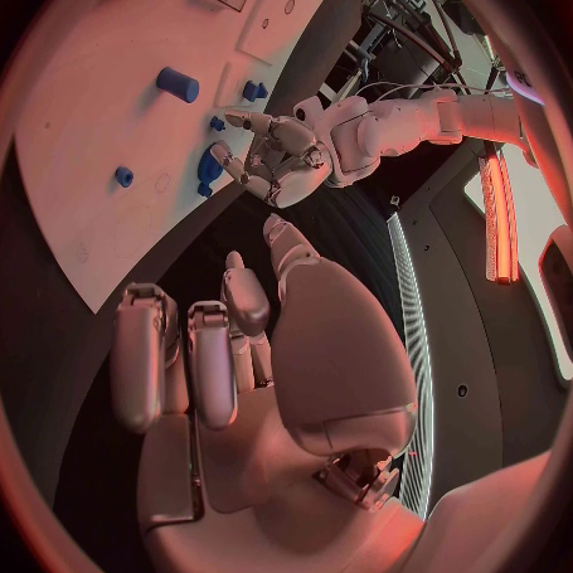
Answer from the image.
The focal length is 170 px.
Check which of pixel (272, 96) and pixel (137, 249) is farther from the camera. pixel (272, 96)
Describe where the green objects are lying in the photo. The objects lying on the pale tabletop are blue, not green.
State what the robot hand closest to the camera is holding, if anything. Nothing
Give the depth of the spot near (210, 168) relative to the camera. 23.4 cm
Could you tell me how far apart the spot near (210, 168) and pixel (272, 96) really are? 20.2 cm
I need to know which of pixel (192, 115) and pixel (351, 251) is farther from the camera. pixel (351, 251)
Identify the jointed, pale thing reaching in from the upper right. It is a robot arm with a fingered hand.
